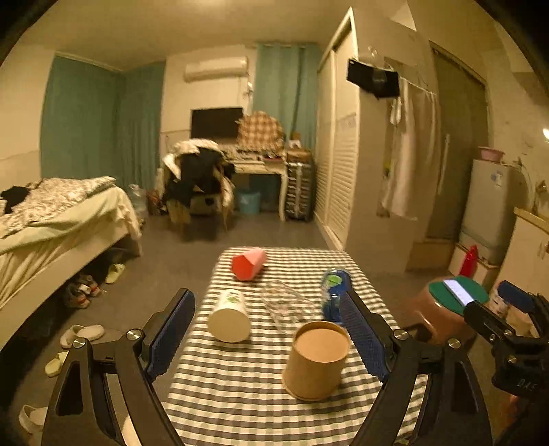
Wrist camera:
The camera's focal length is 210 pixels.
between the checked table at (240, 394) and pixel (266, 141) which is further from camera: pixel (266, 141)
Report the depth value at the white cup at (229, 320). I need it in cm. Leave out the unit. 30.6
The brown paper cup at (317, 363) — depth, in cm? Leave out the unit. 19.5
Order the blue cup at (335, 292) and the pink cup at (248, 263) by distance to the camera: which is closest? blue cup
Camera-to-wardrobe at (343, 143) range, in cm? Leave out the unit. 161.0
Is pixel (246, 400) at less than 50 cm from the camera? yes
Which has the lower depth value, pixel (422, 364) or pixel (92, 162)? pixel (422, 364)
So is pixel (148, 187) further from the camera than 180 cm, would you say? yes
